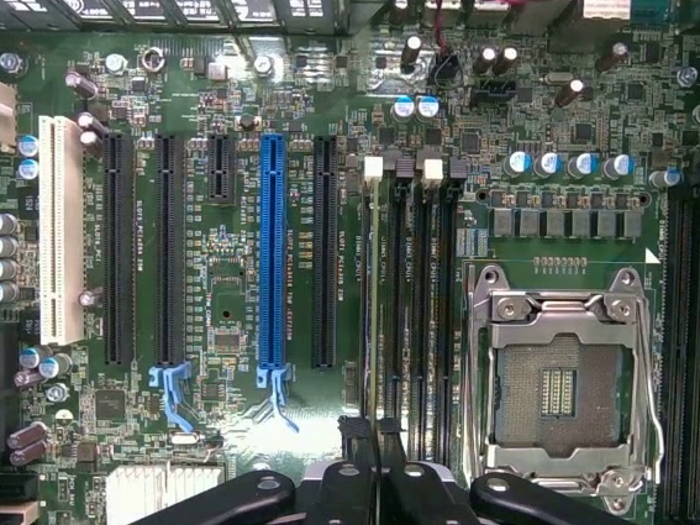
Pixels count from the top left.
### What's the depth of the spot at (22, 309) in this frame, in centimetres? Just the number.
19.4

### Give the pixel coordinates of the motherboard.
(230, 262)

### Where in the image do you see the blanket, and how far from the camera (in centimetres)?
not found

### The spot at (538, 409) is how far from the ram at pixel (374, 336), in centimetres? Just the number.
7.4

